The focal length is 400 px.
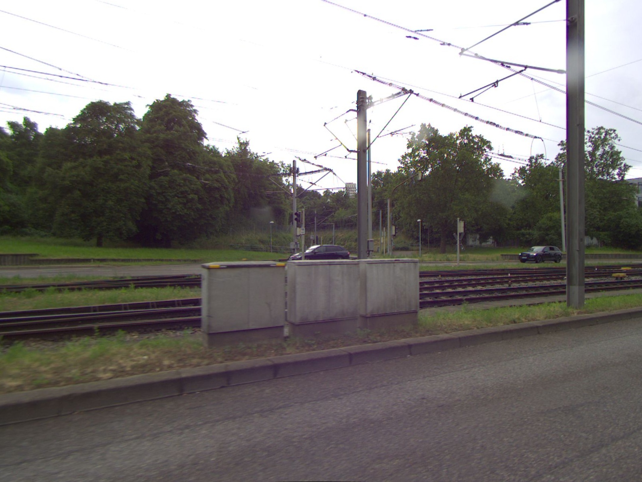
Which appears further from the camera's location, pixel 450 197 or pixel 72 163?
pixel 450 197

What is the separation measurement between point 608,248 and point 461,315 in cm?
5647

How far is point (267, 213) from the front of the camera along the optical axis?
63.0 metres

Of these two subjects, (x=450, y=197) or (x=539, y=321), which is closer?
(x=539, y=321)

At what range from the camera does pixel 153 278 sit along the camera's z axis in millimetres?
15616

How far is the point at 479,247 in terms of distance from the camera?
52466 mm

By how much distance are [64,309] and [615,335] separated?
1058 cm

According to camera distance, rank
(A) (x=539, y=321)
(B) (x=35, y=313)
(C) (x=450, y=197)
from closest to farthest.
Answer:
(A) (x=539, y=321) → (B) (x=35, y=313) → (C) (x=450, y=197)

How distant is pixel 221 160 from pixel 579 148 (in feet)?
118

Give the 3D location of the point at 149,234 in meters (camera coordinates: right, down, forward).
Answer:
(-20.45, -0.75, 47.02)

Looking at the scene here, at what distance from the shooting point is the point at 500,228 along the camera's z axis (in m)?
55.8

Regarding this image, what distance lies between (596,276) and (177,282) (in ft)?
65.5

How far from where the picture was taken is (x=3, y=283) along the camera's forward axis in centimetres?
1324

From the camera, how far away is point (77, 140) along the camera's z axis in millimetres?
32572

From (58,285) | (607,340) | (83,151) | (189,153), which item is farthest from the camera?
(189,153)

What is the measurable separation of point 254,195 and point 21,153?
27160mm

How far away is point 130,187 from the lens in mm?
30814

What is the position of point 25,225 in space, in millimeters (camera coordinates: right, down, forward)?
(-30053, -1550, 40355)

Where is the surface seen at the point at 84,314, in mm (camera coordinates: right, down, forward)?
(-4393, 1319, 7355)

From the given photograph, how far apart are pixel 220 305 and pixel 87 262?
2214 cm

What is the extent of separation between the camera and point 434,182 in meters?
50.9

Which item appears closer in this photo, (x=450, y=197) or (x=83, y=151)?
(x=83, y=151)

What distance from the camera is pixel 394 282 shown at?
21.5 ft
